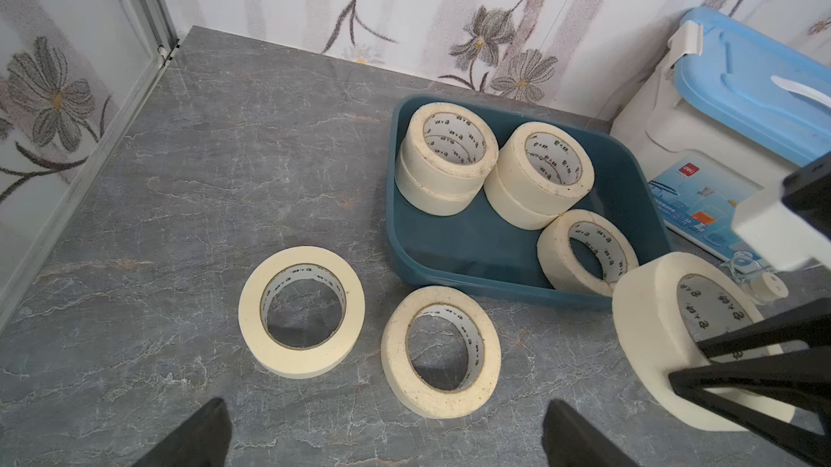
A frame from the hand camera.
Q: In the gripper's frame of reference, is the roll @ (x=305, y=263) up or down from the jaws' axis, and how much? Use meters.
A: down 0.083m
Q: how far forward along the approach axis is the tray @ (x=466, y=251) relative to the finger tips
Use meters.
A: 0.293m
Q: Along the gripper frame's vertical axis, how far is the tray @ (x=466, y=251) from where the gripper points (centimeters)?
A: down 11.4cm
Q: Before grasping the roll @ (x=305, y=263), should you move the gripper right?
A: no
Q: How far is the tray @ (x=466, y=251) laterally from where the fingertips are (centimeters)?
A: right 10.6cm
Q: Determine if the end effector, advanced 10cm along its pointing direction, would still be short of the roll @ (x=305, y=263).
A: yes
